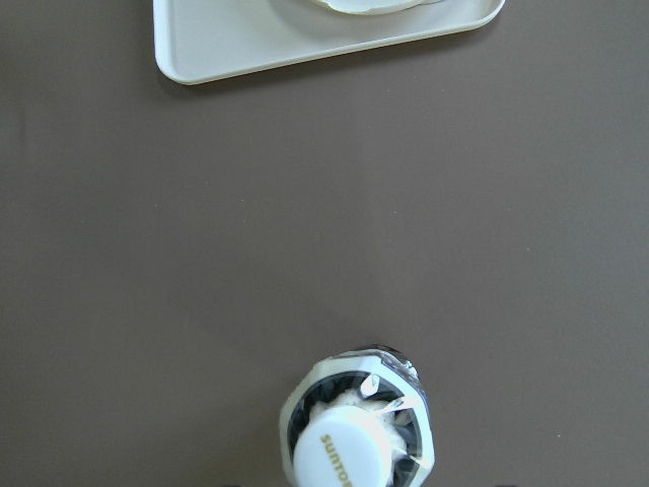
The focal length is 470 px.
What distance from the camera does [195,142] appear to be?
1.348 feet

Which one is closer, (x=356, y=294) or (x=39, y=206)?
(x=356, y=294)

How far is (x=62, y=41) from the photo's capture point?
454 mm

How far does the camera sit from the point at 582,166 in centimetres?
35.6

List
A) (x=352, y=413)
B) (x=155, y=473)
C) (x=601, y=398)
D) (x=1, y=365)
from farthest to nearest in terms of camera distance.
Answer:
1. (x=1, y=365)
2. (x=155, y=473)
3. (x=601, y=398)
4. (x=352, y=413)

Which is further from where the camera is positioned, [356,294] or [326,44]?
[326,44]

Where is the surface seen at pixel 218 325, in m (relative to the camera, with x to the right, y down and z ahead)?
(-0.086, 0.067, 0.376)

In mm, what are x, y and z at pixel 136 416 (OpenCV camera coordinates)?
(-150, 138, 372)

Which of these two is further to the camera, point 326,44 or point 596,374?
point 326,44

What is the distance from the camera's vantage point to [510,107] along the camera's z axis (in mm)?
373

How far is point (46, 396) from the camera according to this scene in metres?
0.39

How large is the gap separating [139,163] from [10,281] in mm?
154

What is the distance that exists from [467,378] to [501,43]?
270 millimetres

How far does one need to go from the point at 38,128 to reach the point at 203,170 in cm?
17.4

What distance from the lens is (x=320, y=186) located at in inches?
15.17

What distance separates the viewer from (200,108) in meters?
0.42

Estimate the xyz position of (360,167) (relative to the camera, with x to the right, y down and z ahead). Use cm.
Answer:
(2.8, -6.1, 38.3)

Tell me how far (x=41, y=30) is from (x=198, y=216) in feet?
0.86

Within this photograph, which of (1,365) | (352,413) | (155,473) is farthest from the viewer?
(1,365)

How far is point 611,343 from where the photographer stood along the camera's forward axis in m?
0.33

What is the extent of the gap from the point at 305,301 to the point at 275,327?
1.22 inches

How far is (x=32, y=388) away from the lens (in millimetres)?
390

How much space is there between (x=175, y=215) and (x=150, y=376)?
13.4 centimetres
